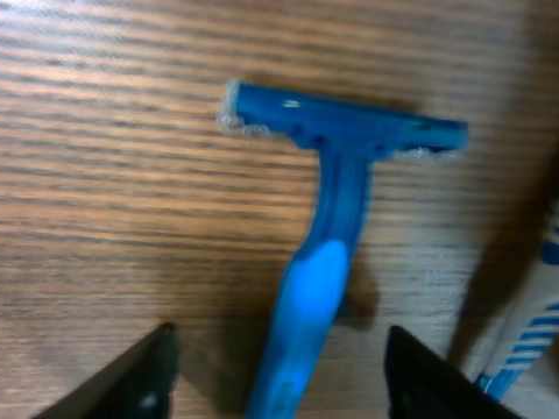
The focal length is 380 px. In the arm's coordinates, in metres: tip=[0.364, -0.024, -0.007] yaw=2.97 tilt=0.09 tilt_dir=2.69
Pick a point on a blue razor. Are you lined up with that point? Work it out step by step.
Blue razor: pixel (358, 134)
Where the gripper would land: (279, 344)
Error right in the image ≈ 0.013 m
Error up in the image ≈ 0.056 m
Image right, in the arm's axes = (cos(yaw), sin(yaw)) = (cos(2.97), sin(2.97)) = (-0.985, 0.171)
Image up, in the arm's axes = (-sin(yaw), cos(yaw)) = (-0.171, -0.985)
Move = error right × image right + error up × image up = 0.013 × (-0.985, 0.171) + 0.056 × (-0.171, -0.985) = (-0.022, -0.053) m
Goal = tip + move = (0.364, -0.024) + (-0.022, -0.053) = (0.342, -0.077) m
Distance to move = √((-0.022)² + (-0.053)²) = 0.057 m
Lined up (within 0.02 m)? 0.057 ≥ 0.02, so no
